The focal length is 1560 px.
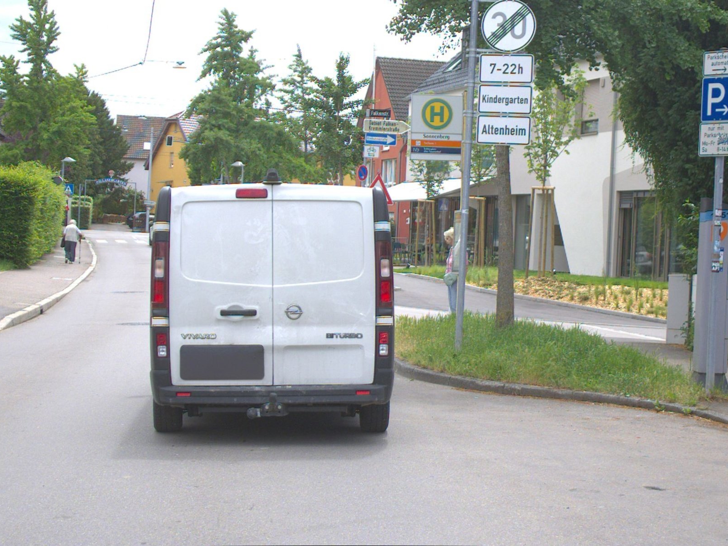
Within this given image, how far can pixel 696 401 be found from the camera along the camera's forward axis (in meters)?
14.4

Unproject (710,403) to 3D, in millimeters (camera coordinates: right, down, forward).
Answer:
(3159, 1182, 14293)

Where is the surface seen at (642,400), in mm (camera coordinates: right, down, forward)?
(2605, 1186, 14650)

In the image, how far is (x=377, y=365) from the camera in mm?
11210

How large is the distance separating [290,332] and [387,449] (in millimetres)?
1197

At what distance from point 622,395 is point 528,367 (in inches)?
53.2

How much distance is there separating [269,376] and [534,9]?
24.3 feet

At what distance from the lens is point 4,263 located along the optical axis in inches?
1694

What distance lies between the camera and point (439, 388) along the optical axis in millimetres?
16126

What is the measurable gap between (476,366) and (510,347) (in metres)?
0.62

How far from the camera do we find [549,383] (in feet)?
51.0

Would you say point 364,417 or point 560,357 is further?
point 560,357

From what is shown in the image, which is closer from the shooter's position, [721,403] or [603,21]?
[721,403]

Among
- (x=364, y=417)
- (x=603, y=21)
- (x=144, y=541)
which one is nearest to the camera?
(x=144, y=541)

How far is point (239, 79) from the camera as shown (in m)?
79.6

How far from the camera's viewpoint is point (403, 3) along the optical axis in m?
19.5

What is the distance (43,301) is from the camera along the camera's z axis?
3062 centimetres

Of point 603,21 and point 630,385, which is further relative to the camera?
point 603,21

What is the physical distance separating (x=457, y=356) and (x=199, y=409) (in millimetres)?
6240

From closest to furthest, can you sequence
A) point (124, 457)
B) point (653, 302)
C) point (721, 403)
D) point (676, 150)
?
1. point (124, 457)
2. point (721, 403)
3. point (676, 150)
4. point (653, 302)

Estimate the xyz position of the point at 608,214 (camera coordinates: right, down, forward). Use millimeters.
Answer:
(7586, -1814, 48514)

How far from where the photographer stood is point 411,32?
58.0 feet

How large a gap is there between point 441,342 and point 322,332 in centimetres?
769
